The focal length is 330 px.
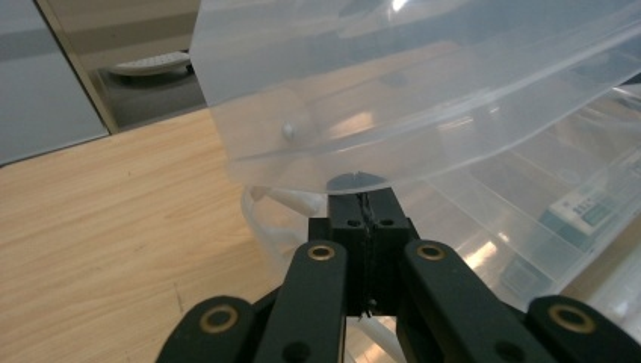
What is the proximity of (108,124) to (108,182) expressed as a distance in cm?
113.0

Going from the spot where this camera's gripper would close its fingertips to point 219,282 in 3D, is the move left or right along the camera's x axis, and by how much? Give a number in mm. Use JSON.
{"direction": "left", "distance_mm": 97}

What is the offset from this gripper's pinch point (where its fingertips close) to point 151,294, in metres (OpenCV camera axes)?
(-0.152, 0.089, 0.162)

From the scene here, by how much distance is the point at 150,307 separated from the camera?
266 millimetres

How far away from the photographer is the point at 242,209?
0.315 metres

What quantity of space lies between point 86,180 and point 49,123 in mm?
1103

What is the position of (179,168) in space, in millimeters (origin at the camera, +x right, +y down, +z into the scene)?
(-167, -14, 388)

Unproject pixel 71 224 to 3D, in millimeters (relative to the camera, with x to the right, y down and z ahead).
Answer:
(-249, 45, 326)

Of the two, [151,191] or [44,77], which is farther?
[44,77]

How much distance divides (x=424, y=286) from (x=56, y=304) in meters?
0.323

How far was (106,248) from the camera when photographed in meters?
0.306

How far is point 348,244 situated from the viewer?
8.2 centimetres

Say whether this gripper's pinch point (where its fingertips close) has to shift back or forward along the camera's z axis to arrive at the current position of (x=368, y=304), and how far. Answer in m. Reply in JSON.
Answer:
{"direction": "back", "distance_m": 0.029}

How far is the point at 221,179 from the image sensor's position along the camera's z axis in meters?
0.375

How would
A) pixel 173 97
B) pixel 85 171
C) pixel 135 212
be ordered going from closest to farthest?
pixel 135 212 → pixel 85 171 → pixel 173 97

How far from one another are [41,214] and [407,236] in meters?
0.400

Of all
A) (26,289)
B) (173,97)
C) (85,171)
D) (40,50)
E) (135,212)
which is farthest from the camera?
(173,97)

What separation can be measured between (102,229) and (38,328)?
3.80 inches

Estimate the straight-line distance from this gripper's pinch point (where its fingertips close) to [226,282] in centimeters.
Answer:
21.0

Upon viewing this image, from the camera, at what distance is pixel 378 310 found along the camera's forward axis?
84 mm

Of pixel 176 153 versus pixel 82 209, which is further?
pixel 176 153

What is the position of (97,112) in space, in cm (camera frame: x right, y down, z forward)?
(-85.6, -26.0, 124.9)

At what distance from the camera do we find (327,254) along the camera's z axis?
7.5 centimetres

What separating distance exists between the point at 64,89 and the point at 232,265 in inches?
49.09

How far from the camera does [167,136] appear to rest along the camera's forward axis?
1.416 ft

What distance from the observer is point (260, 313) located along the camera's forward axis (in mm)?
66
